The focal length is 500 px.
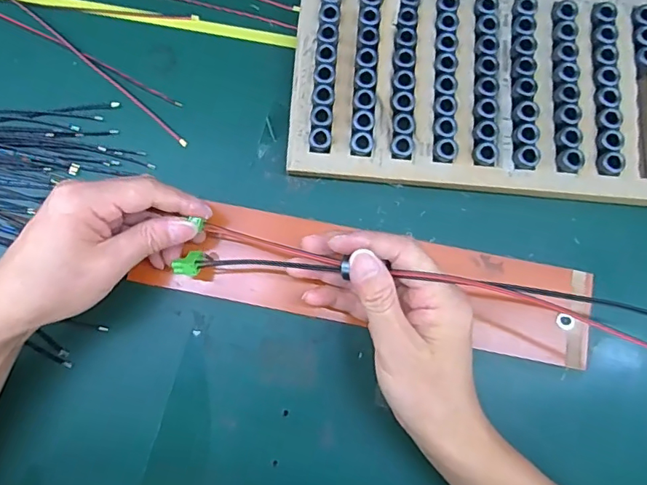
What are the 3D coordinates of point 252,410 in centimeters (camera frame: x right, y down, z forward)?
(-5.3, 12.4, 38.3)

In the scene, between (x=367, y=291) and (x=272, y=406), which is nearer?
(x=367, y=291)

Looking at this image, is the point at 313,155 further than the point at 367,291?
Yes

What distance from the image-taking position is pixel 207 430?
1.235 ft

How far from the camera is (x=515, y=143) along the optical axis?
1.272 feet

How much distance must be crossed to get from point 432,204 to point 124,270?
0.778ft

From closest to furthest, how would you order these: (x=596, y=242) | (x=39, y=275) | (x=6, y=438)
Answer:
(x=39, y=275) < (x=6, y=438) < (x=596, y=242)

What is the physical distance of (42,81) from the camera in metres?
0.401

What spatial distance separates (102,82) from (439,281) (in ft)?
1.035

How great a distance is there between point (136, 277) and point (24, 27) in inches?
9.55

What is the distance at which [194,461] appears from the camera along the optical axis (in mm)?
374

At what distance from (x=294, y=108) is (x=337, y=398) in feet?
0.736

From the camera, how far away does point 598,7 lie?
398mm

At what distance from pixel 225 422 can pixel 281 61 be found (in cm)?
29.2

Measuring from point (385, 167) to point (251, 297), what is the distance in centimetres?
14.2

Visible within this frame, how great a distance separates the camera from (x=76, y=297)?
308mm

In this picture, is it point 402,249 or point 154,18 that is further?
point 154,18

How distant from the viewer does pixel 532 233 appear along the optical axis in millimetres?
405

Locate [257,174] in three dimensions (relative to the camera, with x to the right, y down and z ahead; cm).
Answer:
(-5.4, -5.6, 40.5)

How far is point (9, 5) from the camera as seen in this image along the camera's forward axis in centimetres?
41.1

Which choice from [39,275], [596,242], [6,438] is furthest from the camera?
[596,242]

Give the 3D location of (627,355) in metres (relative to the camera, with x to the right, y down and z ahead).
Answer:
(0.226, 0.083, 0.393)

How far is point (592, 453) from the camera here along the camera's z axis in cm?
38.7
